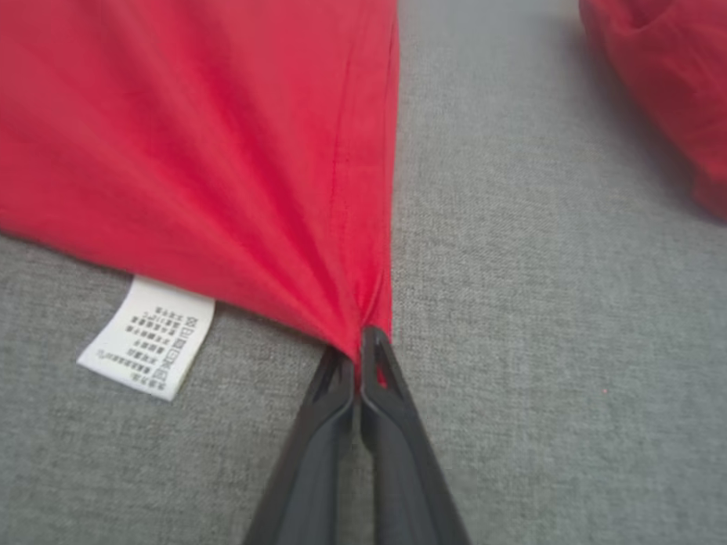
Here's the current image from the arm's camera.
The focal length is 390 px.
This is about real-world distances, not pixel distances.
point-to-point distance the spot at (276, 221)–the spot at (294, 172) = 0.017 metres
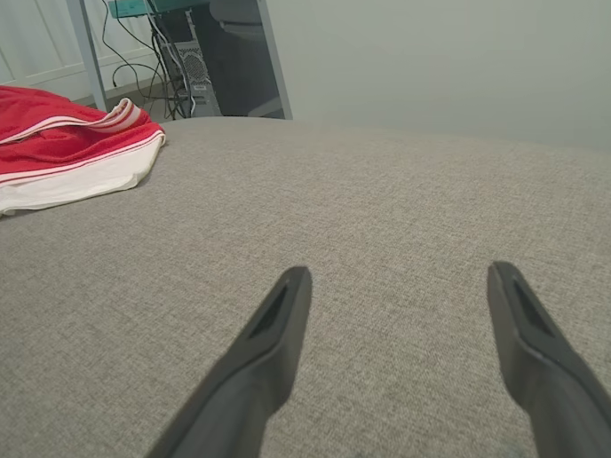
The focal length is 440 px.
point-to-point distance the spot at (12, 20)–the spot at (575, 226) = 2.601 metres
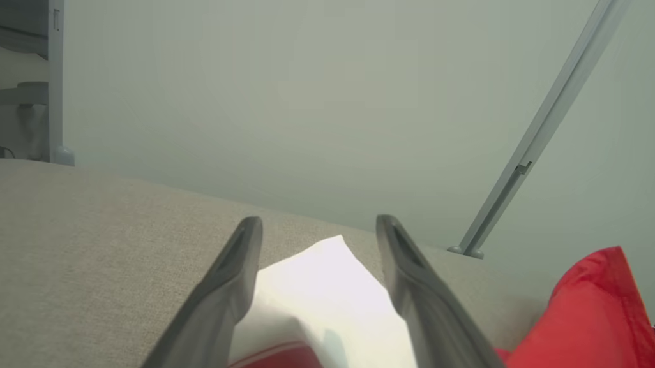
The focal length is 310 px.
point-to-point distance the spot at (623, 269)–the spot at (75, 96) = 0.881 metres
